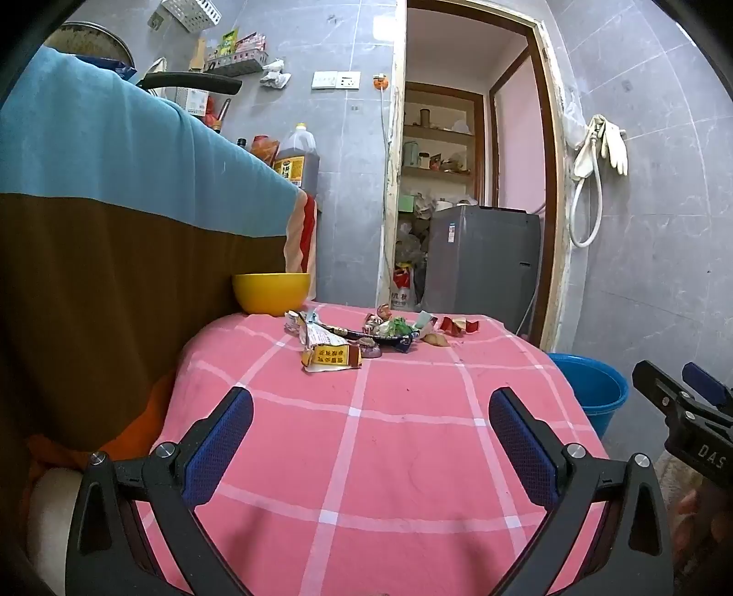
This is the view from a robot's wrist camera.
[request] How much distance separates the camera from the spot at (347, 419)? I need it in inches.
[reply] Roughly 8 in.
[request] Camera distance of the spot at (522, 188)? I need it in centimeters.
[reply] It's about 146 cm away.
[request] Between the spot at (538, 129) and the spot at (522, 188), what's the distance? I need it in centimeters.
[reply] I get 41 cm.
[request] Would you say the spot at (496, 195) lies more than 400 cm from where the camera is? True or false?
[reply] False
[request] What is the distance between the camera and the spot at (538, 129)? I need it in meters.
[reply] I'd say 1.16 m.
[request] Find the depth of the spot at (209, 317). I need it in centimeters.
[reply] Approximately 36 cm.
